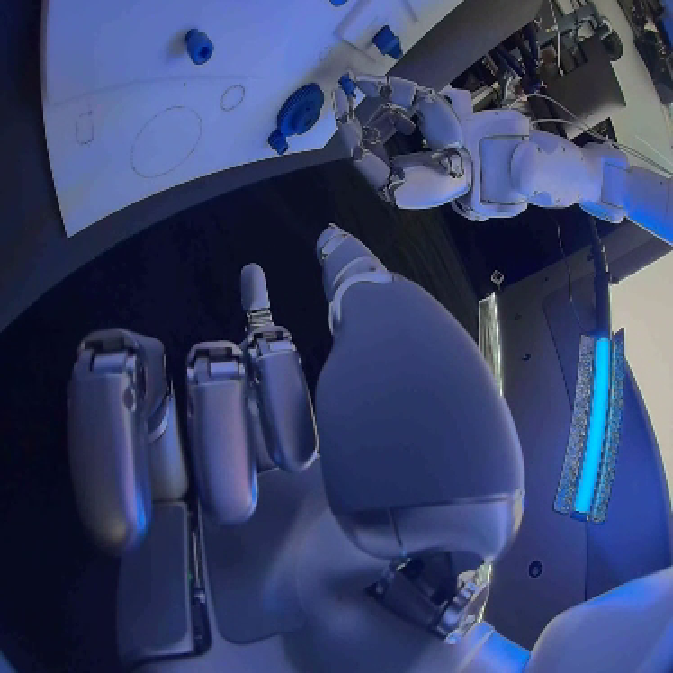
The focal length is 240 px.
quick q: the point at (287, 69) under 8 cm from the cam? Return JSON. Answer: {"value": false}
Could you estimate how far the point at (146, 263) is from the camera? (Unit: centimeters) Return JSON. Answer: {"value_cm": 22.3}
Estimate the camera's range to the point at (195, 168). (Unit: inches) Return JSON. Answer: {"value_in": 7.7}
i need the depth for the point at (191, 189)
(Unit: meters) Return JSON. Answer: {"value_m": 0.240}
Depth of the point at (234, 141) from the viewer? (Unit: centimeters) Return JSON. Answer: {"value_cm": 20.6}
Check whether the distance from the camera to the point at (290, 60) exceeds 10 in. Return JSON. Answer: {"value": false}
